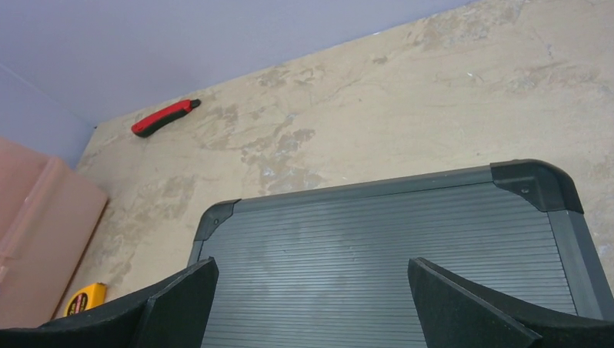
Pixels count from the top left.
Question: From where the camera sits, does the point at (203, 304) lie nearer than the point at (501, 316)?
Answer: no

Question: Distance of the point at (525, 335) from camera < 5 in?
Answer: yes

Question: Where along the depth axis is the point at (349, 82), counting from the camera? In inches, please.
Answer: 20.1

